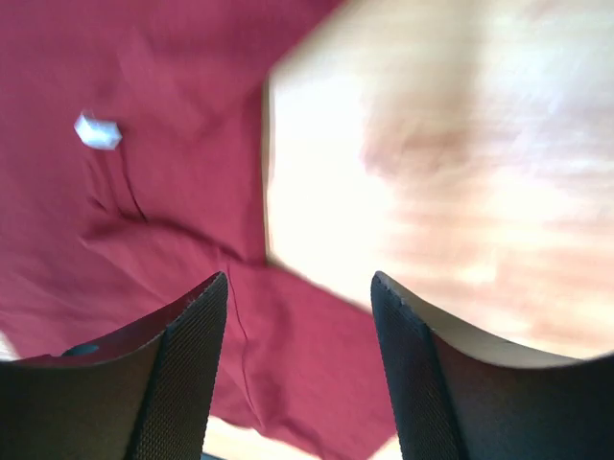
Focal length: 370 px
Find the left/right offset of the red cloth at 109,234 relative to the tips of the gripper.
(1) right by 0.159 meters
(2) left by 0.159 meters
(2) left by 0.159 meters
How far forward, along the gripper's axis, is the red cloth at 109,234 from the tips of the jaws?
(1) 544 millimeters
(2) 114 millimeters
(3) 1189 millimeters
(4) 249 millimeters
(2) 114 millimeters
